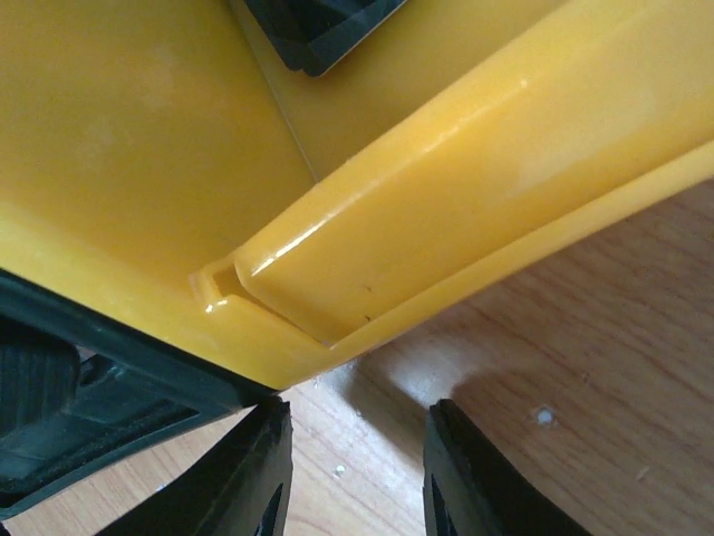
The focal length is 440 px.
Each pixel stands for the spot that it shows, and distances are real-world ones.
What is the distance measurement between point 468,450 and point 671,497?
0.139 feet

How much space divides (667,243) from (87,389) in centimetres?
10.3

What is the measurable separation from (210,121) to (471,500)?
2.90 inches

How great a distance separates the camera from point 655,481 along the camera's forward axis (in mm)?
79

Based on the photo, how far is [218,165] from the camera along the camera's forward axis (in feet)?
0.23

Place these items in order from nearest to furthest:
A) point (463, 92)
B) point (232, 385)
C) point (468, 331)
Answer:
point (463, 92), point (232, 385), point (468, 331)

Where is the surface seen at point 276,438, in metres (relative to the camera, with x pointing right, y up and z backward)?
(-0.015, -0.032, -0.081)

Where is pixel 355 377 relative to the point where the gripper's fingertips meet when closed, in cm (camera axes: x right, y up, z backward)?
(-0.2, 0.5, -1.1)

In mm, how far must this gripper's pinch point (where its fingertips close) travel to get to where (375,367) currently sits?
12

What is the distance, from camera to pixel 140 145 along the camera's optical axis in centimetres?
6.0

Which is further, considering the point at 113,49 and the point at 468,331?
the point at 468,331

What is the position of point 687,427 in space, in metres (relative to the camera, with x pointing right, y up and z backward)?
(0.058, -0.028, -0.076)

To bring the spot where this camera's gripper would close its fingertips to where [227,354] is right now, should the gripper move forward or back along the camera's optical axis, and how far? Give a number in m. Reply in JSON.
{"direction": "back", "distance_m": 0.030}

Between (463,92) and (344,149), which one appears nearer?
(463,92)

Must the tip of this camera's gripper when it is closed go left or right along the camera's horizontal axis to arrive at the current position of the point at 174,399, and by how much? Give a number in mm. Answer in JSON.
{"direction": "left", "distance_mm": 32}

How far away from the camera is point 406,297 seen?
61mm

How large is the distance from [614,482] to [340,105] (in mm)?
94

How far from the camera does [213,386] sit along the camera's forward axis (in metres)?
0.07

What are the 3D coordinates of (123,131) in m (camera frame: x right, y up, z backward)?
(-0.032, 0.018, -0.059)

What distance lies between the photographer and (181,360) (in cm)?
6.4

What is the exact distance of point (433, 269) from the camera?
0.190 feet

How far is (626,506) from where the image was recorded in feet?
0.27

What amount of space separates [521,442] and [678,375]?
0.103ft

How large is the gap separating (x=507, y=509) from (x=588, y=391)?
3.9cm

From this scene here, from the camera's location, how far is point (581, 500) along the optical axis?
0.09m

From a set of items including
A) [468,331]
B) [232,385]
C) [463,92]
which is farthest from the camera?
[468,331]
